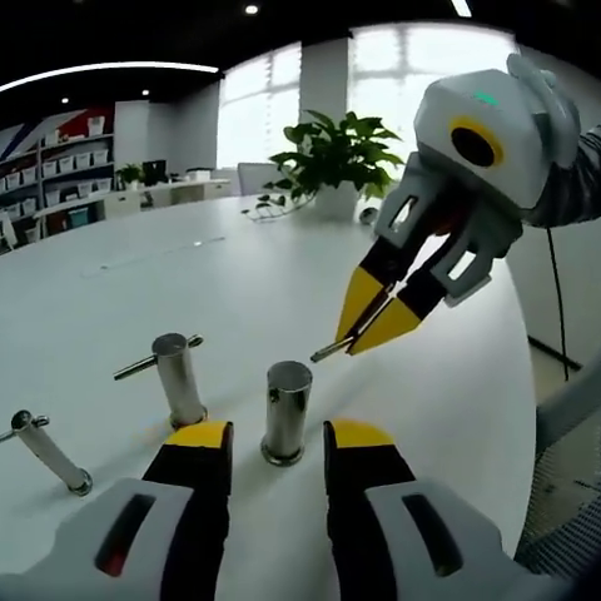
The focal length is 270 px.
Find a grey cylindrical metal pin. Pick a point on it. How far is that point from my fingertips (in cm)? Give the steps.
Where the fingertips would meet: at (279, 430), depth ≈ 11.6 cm
Grey cylindrical metal pin: at (289, 378), depth ≈ 11.0 cm
Ahead = object depth - fingertip depth = 11.0 - 11.6 = -0.6 cm
Right of the fingertips ≈ 0.4 cm
Down from the fingertips ≈ -2.8 cm
Distance = sqrt(ahead^2 + right^2 + down^2) = sqrt((-0.6)^2 + 0.4^2 + (-2.8)^2) = 2.9 cm
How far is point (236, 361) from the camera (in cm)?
21.2
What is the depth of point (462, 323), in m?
0.273
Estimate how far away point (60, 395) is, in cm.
15.5
